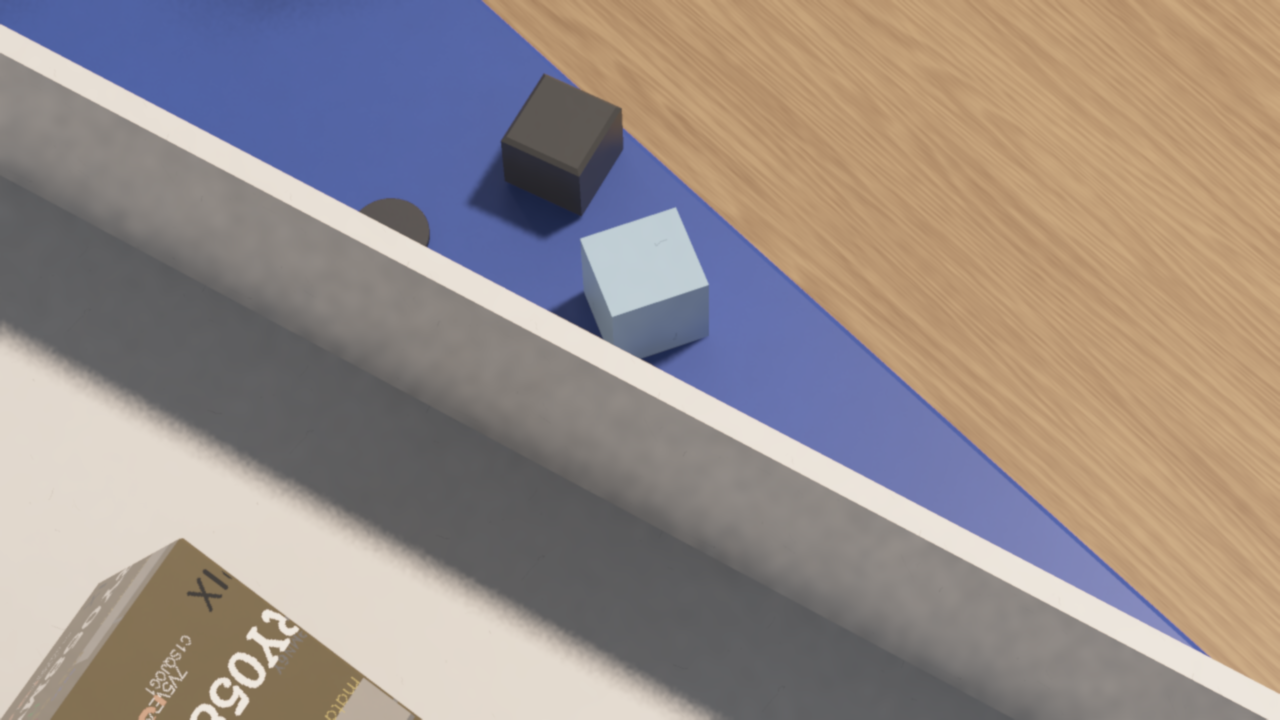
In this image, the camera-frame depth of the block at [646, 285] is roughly eighty-seven centimetres.
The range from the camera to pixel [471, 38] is ninety-four centimetres.
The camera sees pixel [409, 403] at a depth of eighty-eight centimetres.
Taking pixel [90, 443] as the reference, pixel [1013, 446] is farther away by one hundred four centimetres.
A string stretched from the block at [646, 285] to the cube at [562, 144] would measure five centimetres.
